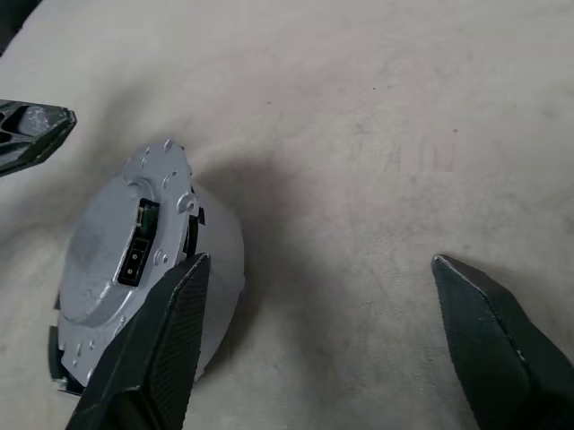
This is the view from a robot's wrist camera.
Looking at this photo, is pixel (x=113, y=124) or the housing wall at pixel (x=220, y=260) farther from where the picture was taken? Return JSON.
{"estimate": "pixel (x=113, y=124)"}
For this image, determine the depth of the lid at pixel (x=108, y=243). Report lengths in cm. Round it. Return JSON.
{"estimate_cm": 12}
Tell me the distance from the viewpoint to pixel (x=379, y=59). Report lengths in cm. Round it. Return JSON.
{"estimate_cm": 15}
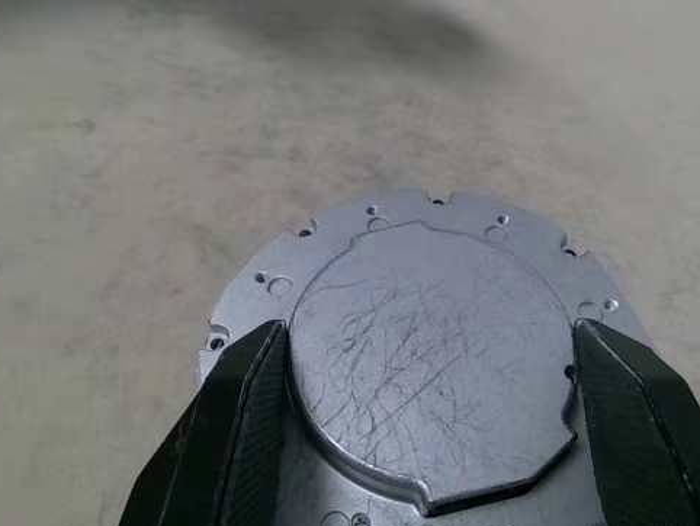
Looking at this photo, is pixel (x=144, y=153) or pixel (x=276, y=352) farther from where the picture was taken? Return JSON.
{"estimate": "pixel (x=144, y=153)"}
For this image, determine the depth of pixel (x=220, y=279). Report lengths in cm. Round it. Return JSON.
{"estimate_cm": 14}
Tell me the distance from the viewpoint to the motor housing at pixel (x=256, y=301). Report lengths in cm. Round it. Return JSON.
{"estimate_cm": 11}
